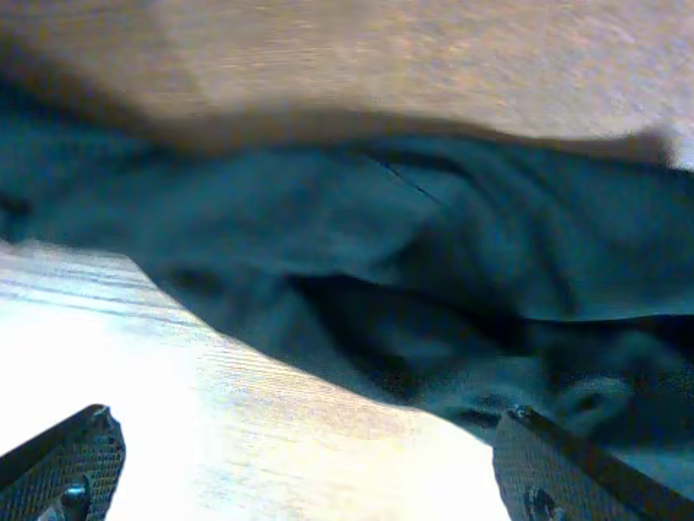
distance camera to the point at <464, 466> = 10.0 in.
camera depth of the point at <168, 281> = 10.4 in.
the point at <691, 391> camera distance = 8.1 in.
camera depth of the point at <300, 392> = 10.5 in.
